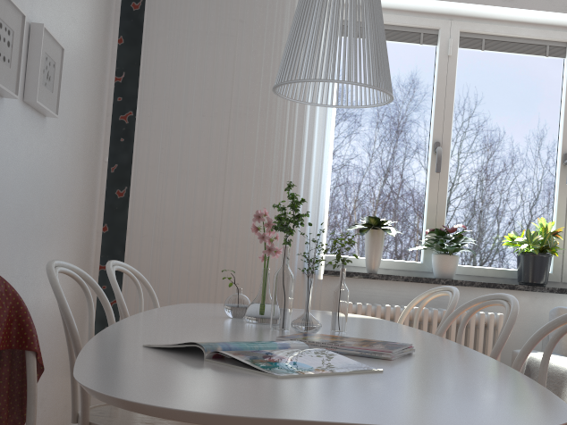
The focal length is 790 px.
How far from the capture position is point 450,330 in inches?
160

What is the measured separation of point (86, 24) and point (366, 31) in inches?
84.0

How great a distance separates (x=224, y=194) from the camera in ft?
13.7

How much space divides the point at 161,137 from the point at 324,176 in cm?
88

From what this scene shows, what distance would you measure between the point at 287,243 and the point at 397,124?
2.52 metres

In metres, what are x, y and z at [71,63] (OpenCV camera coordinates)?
(-0.89, -0.62, 3.40)

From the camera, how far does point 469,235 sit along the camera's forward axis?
14.9 ft

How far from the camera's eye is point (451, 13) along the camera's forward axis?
179 inches

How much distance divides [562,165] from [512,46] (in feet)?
2.45

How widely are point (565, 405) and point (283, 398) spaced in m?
0.46

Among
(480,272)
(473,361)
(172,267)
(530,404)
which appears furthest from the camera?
(480,272)

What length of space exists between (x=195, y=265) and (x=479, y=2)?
210cm

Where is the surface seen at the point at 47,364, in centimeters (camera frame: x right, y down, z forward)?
(-99, 64, 335)

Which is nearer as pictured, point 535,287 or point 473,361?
point 473,361

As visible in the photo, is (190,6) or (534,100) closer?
(190,6)

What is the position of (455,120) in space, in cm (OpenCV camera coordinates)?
(99, -53, 458)

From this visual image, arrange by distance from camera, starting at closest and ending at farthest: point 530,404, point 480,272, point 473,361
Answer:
1. point 530,404
2. point 473,361
3. point 480,272

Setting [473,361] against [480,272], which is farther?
[480,272]

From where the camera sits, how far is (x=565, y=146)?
15.0 feet

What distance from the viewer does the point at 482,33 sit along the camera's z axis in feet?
15.1

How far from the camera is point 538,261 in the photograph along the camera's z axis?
4.29m

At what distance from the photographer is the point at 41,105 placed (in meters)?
2.82

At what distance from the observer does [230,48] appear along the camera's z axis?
4202mm
